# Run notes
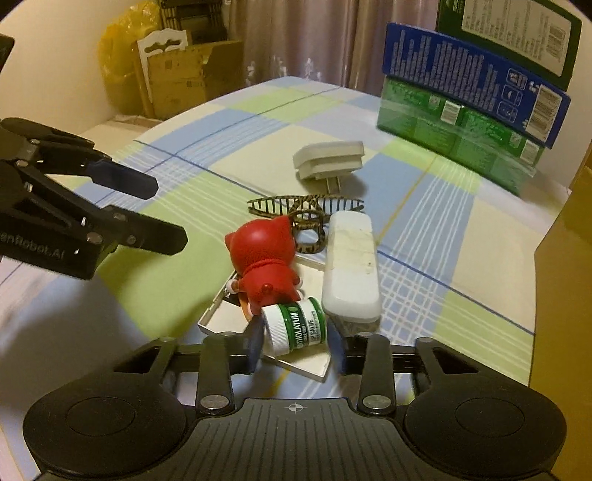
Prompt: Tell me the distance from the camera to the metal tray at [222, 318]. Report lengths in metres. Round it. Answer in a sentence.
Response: The camera's distance to the metal tray at [222, 318] comes out to 0.18 meters.

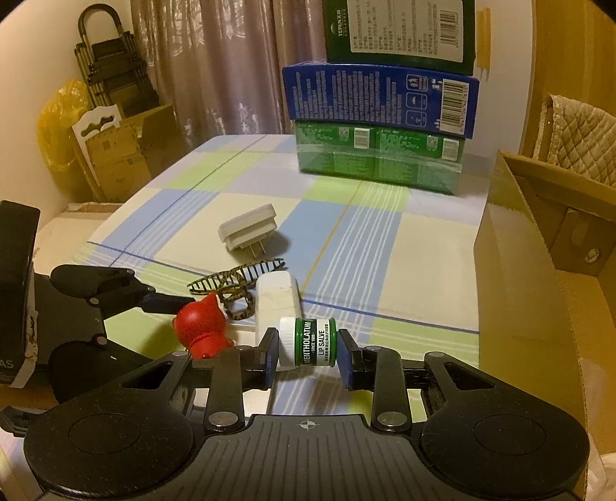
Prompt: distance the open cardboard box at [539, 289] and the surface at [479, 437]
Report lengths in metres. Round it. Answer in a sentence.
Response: As the crow flies, the open cardboard box at [539, 289] to the surface at [479, 437] is 0.12 meters.

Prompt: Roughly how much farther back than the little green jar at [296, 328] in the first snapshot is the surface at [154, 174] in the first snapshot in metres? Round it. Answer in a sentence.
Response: From the camera, the surface at [154, 174] in the first snapshot is more distant than the little green jar at [296, 328] in the first snapshot by 0.16 meters.

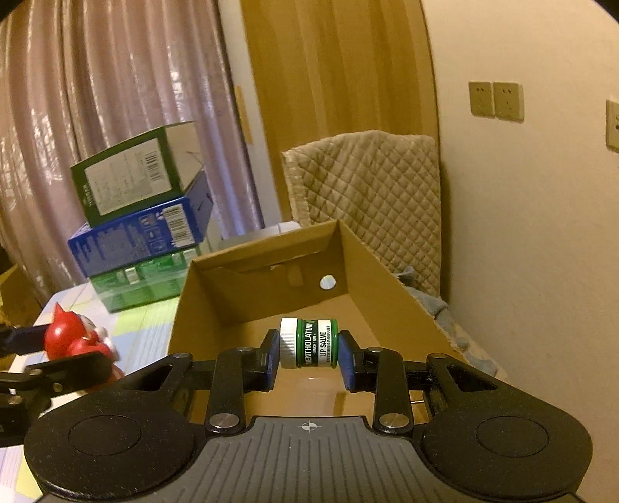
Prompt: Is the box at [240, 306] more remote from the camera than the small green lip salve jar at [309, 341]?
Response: yes

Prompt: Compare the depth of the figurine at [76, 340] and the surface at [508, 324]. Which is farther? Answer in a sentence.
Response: Looking at the figurine at [76, 340] and the surface at [508, 324], the one further back is the surface at [508, 324].

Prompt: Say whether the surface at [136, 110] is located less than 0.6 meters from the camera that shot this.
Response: no

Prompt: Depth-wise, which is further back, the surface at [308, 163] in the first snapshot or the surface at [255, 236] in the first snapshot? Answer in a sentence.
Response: Checking the surface at [308, 163] in the first snapshot against the surface at [255, 236] in the first snapshot, the farther from the camera turns out to be the surface at [308, 163] in the first snapshot.

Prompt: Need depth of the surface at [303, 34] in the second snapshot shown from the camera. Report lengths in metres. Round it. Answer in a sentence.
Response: Relative to the camera, the surface at [303, 34] in the second snapshot shown sits at a depth of 1.04 meters.

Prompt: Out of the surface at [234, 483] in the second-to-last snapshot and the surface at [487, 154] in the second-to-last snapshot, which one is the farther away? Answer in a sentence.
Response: Of the surface at [234, 483] in the second-to-last snapshot and the surface at [487, 154] in the second-to-last snapshot, the one sitting further away is the surface at [487, 154] in the second-to-last snapshot.

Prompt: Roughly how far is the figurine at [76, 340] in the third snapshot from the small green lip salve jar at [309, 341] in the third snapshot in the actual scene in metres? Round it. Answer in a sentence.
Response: The 3D distance between the figurine at [76, 340] in the third snapshot and the small green lip salve jar at [309, 341] in the third snapshot comes to 0.14 meters.

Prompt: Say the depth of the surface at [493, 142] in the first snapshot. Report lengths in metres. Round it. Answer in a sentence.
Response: The distance from the camera to the surface at [493, 142] in the first snapshot is 0.29 meters.

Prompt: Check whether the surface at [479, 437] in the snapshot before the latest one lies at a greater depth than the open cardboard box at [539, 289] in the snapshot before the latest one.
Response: no

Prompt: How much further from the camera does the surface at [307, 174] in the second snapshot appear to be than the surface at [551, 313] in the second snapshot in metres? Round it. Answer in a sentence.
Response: The range offset of the surface at [307, 174] in the second snapshot beyond the surface at [551, 313] in the second snapshot is 0.37 meters.

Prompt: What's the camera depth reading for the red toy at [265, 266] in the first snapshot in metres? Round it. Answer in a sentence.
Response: The camera is separated from the red toy at [265, 266] in the first snapshot by 0.17 meters.

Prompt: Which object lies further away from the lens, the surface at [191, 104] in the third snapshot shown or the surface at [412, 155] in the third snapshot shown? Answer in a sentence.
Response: Seen from the camera, of the surface at [191, 104] in the third snapshot shown and the surface at [412, 155] in the third snapshot shown the further one is the surface at [191, 104] in the third snapshot shown.

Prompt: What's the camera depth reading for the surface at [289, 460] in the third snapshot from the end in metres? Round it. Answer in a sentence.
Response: Relative to the camera, the surface at [289, 460] in the third snapshot from the end sits at a depth of 0.04 meters.

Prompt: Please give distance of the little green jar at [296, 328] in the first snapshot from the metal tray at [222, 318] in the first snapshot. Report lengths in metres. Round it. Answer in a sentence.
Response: A straight line from the little green jar at [296, 328] in the first snapshot to the metal tray at [222, 318] in the first snapshot would be 0.06 meters long.

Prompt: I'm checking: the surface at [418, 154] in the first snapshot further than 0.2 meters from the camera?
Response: yes

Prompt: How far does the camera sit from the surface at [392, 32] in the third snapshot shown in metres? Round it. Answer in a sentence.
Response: Measured from the camera, the surface at [392, 32] in the third snapshot shown is 0.55 meters away.

